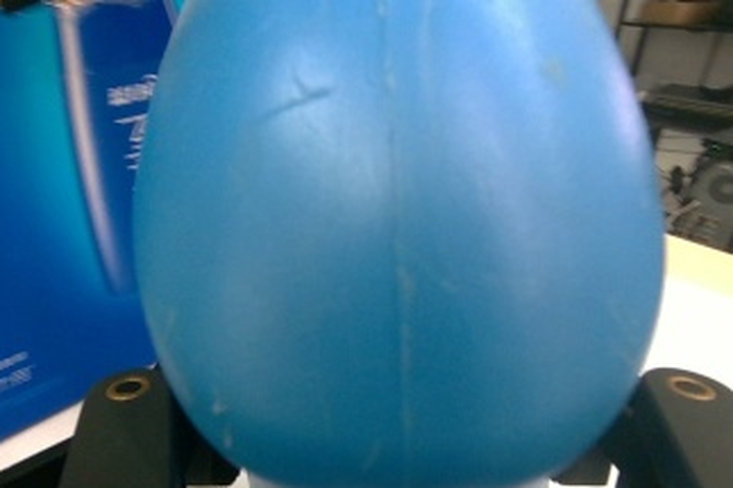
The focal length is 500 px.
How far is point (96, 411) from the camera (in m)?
0.07
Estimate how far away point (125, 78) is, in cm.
18.3
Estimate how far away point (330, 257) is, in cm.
5.2
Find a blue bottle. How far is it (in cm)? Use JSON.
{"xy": [400, 219], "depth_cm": 5.0}
